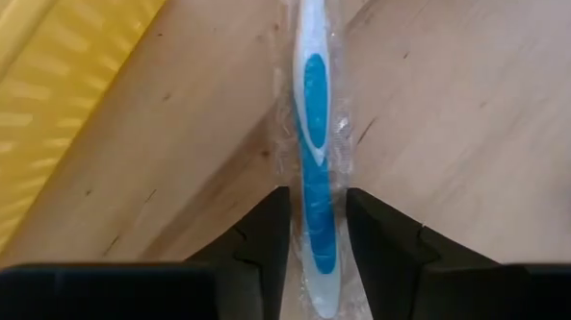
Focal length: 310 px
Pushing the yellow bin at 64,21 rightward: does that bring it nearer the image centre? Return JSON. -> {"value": "yes"}
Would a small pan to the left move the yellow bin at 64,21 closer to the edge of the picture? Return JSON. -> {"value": "no"}
